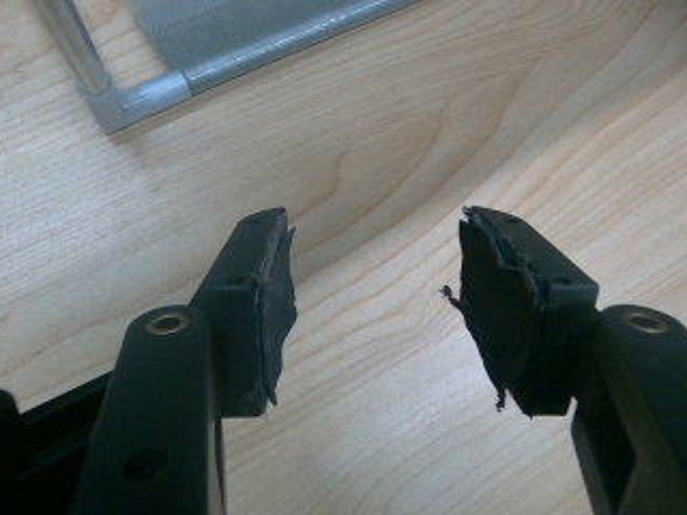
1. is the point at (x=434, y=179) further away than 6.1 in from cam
yes
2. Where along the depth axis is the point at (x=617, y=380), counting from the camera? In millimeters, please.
around 66 mm
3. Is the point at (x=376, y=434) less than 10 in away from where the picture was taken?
yes
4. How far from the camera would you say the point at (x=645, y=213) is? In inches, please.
around 8.4 in
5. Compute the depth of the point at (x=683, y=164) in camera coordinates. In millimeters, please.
around 222 mm
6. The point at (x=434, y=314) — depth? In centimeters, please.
around 18.6 cm
